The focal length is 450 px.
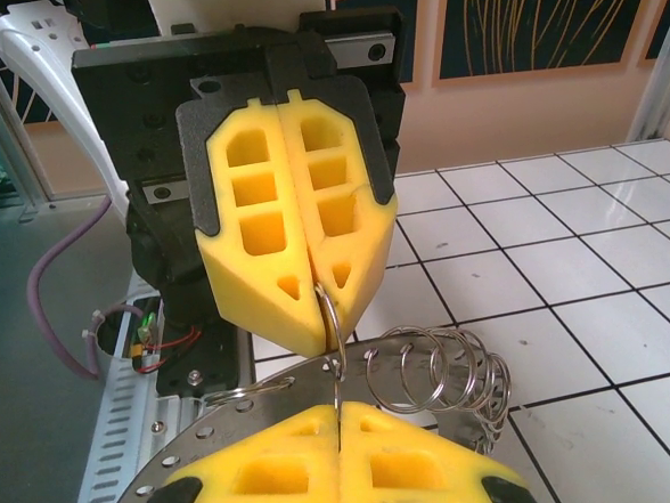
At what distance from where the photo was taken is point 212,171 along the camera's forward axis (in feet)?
0.36

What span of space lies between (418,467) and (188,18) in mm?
143

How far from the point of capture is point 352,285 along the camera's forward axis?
0.351 ft

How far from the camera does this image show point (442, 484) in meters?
0.06

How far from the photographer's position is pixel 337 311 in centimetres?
10.4

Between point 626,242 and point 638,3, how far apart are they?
40.8 centimetres

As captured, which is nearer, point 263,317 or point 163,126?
point 263,317

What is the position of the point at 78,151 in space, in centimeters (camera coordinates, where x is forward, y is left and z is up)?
(64.3, 37.1, 14.4)

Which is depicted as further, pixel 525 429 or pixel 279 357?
pixel 279 357

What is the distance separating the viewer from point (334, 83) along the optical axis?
0.13 m

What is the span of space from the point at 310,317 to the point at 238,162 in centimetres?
4.7

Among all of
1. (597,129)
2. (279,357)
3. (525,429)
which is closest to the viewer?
(525,429)

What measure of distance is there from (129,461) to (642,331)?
0.47 metres

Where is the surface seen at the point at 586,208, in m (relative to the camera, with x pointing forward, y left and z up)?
(0.596, -0.332, 0.057)

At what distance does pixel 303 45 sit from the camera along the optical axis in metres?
0.13

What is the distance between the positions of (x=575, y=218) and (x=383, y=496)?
60.6 centimetres

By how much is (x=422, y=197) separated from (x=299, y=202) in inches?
21.23

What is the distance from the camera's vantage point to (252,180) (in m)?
0.11

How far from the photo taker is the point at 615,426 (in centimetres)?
35.0

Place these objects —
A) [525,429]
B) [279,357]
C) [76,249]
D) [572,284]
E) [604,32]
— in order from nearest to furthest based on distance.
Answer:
[525,429] < [279,357] < [572,284] < [76,249] < [604,32]

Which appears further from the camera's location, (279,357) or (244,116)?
(279,357)

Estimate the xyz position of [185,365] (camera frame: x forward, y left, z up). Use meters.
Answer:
(0.400, 0.135, -0.103)

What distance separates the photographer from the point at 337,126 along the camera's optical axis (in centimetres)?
12.1
